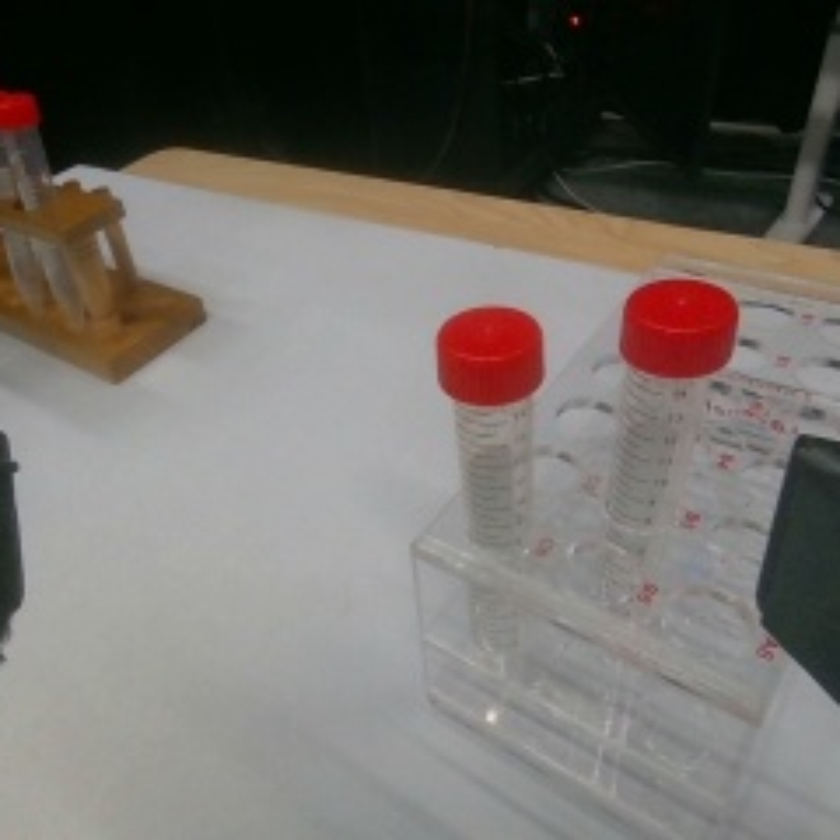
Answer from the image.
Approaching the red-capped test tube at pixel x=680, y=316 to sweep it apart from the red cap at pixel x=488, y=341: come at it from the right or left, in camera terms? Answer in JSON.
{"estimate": "left"}
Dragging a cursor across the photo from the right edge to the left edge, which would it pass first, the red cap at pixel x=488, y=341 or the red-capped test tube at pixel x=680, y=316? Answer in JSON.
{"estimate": "the red-capped test tube"}
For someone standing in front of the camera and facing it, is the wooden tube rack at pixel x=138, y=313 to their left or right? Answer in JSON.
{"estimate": "right"}
